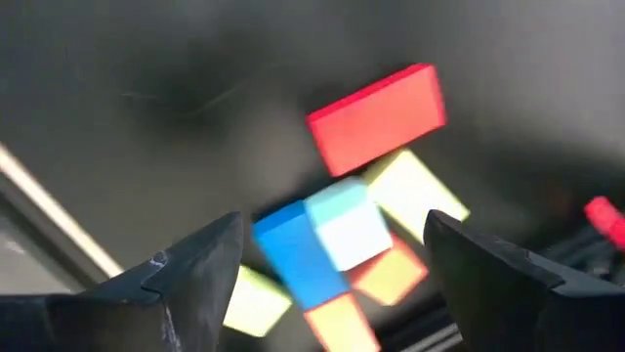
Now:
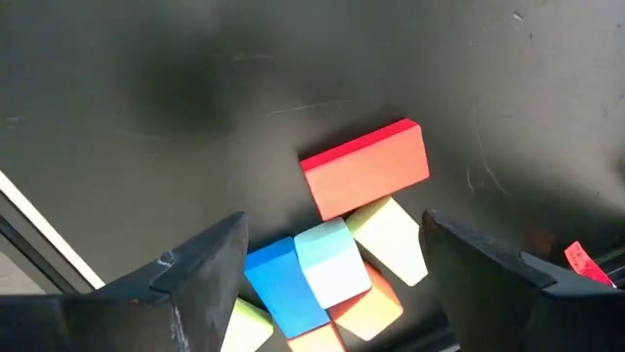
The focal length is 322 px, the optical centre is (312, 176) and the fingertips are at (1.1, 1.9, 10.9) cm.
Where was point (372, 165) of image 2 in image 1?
[384, 113]
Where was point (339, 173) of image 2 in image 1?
[349, 122]
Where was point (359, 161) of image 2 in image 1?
[371, 109]
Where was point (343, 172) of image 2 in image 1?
[353, 121]
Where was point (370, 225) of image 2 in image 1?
[385, 178]
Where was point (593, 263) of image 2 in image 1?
[619, 219]
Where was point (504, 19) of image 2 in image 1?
out of view
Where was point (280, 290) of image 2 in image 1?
[294, 258]
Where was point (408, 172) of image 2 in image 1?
[423, 120]
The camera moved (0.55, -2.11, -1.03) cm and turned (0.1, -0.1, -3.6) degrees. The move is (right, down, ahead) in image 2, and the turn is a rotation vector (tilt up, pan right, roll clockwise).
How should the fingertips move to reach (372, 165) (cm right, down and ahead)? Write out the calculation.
Same point in image 1: (384, 113)
Lens distortion: small
Corrected for the turn = (384, 113) rotated by (-0.1, 0.1, 3.6) degrees = (388, 118)
Shift in y = 118 - 165 = -47 px
Pixels from centre = 118 - 176 = -58 px
Depth = (focal length × move down - pixels from centre × move ahead) / shift = (322 × (-2.11) - (-58) × (-1.03)) / (-47) = (-679.42 - 59.74) / (-47) = -739.16 / (-47) = 15.7 cm
Right of the camera = (x - centre x) × depth / focal length = (372 - 312) × 15.7 / 322 = 2.9 cm
Down from the camera = (y - centre y) × depth / focal length = (165 - 176) × 15.7 / 322 = -0.5 cm
From the fingertips = (right, down, depth) - fingertips = (2.9, -0.5, 15.7) - (1.1, 1.9, 10.9) = (1.8, -2.4, 4.8) cm
Would closing now pinch that exact spot? no
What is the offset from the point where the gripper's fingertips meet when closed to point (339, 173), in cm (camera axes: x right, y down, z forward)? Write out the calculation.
Same point in image 1: (349, 122)
Lens distortion: small
Corrected for the turn = (349, 122) rotated by (-0.1, 0.1, 3.6) degrees = (353, 125)
Shift in y = 125 - 173 = -48 px
Pixels from centre = 125 - 176 = -51 px
Depth = (focal length × move down - pixels from centre × move ahead) / shift = (322 × (-2.11) - (-51) × (-1.03)) / (-48) = (-679.42 - 52.53) / (-48) = -731.95 / (-48) = 15.2 cm
Right of the camera = (x - centre x) × depth / focal length = (339 - 312) × 15.2 / 322 = 1.3 cm
Down from the camera = (y - centre y) × depth / focal length = (173 - 176) × 15.2 / 322 = -0.1 cm
From the fingertips = (right, down, depth) - fingertips = (1.3, -0.1, 15.2) - (1.1, 1.9, 10.9) = (0.2, -2.0, 4.3) cm
Would closing now pinch that exact spot? no
